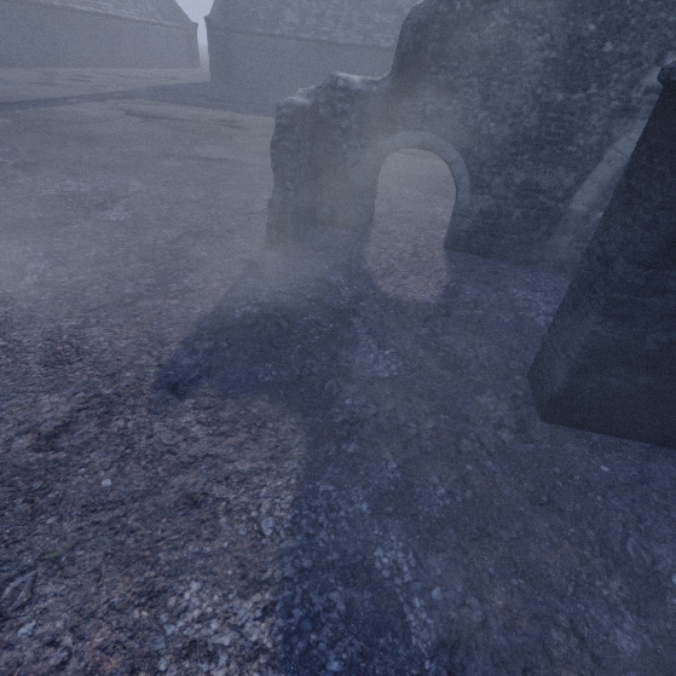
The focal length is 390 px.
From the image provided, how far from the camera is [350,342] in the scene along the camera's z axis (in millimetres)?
3707

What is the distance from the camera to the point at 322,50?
81.3 feet

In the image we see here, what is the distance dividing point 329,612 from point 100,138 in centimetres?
1162

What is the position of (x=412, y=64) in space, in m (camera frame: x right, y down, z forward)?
(0.92, -3.33, 4.88)

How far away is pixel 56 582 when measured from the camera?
185 cm

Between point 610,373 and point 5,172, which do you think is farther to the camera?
point 5,172

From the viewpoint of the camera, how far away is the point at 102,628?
5.61ft

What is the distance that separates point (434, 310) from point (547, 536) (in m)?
2.60

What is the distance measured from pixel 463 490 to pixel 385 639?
1020mm

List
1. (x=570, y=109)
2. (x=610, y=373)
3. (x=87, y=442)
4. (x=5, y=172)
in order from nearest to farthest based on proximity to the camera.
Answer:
(x=87, y=442), (x=610, y=373), (x=570, y=109), (x=5, y=172)

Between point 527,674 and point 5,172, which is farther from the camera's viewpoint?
point 5,172

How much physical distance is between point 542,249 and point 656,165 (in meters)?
3.50

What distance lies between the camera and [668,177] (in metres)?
2.09

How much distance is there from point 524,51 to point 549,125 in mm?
856

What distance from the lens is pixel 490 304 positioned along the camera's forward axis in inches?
182

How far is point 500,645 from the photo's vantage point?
178 cm

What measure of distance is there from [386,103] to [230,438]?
469cm

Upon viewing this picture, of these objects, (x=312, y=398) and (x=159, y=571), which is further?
(x=312, y=398)

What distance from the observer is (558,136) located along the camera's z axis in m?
4.83

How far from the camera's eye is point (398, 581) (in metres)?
1.98

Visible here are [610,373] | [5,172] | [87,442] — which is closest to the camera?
[87,442]

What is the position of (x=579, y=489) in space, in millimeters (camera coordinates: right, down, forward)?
(1640, 1030, 2558)

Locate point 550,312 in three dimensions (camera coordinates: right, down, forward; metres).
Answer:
(2.53, -0.29, 4.59)
